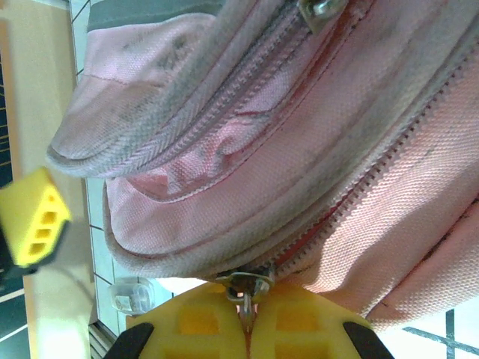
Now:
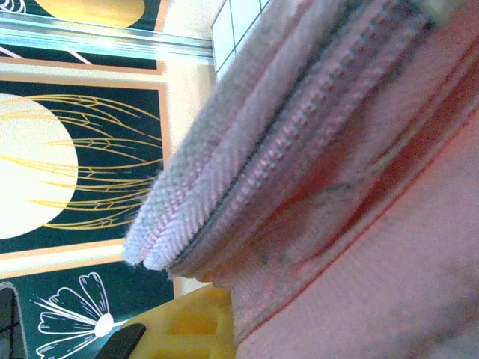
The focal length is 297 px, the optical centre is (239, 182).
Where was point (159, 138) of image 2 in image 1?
[0, 84]
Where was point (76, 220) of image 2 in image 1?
out of view
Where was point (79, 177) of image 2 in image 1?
out of view
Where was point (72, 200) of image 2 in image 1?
out of view
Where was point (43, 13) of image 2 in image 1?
out of view
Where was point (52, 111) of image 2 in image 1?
out of view
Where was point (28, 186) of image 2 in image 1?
out of view
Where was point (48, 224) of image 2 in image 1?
out of view
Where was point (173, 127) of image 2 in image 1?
[19, 74]
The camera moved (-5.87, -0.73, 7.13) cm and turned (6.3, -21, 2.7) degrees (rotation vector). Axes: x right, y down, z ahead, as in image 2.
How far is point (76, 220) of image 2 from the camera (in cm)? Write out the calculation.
Match in image 1: out of view, so can't triangulate
Depth ≈ 55.2 cm
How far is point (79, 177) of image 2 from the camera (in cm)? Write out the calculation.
Match in image 1: out of view, so can't triangulate
Depth ≈ 56.1 cm
